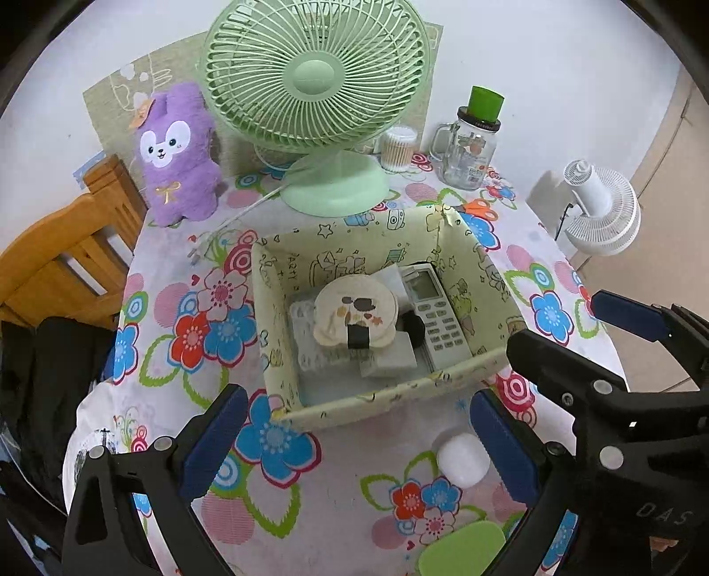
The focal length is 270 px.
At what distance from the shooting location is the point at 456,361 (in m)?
0.25

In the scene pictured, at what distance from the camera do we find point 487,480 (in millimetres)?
212

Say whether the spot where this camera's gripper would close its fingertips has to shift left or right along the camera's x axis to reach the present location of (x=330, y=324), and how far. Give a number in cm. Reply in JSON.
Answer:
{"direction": "left", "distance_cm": 2.2}

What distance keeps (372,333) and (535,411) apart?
0.21m

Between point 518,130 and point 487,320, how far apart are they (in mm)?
570

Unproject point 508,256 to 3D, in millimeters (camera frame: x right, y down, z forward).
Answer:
(223, -78, 352)

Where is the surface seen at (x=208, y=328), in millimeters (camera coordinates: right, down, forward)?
(-171, 22, 279)

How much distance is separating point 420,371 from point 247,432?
17.9 cm

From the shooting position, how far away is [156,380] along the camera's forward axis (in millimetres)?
243

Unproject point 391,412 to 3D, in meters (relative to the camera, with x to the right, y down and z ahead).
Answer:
(0.033, 0.098, 0.246)

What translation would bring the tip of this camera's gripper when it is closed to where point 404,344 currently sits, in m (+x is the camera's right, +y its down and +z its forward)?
(0.044, -0.002, 0.117)

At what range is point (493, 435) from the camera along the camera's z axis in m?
0.08

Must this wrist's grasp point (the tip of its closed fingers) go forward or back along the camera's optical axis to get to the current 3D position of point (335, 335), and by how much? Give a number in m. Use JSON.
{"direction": "forward", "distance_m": 0.092}

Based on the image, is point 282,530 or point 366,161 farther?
point 366,161

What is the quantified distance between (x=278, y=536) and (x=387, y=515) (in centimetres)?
10.5

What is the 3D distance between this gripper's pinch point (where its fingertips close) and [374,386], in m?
0.13

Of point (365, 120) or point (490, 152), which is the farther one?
point (490, 152)

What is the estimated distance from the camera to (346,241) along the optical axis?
0.24m

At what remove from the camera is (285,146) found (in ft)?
0.83

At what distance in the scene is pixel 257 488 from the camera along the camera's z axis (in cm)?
20.3

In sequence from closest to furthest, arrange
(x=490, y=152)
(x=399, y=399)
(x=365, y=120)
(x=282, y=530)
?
(x=399, y=399), (x=282, y=530), (x=365, y=120), (x=490, y=152)

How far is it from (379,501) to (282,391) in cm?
14.7

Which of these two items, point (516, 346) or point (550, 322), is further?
point (550, 322)

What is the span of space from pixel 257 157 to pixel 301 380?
1.298ft

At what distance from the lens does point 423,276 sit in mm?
292

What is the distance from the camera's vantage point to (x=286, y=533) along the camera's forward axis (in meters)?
0.18

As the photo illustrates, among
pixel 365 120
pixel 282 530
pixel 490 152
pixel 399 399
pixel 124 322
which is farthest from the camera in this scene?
pixel 490 152
